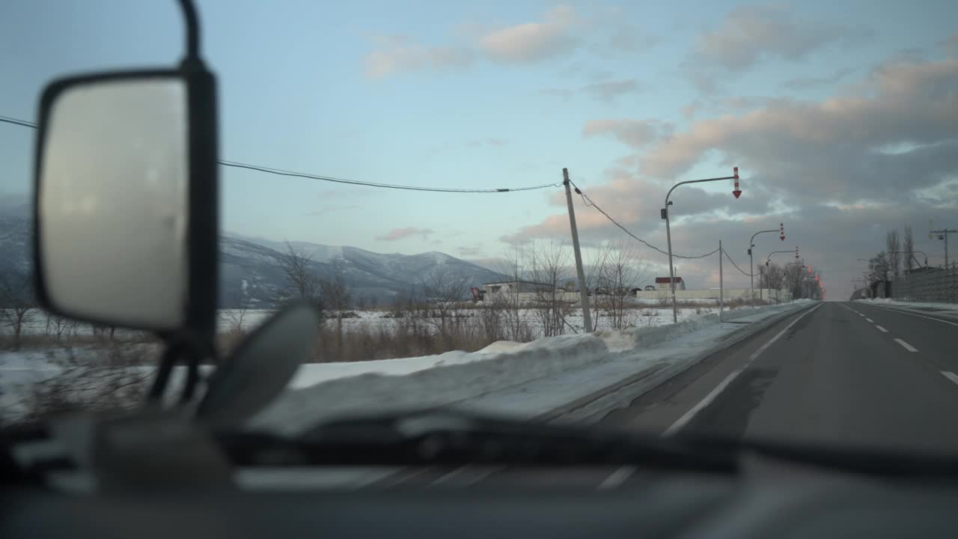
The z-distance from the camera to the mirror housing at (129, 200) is 89.7 cm.
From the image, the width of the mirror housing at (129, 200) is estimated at 24.5 cm.
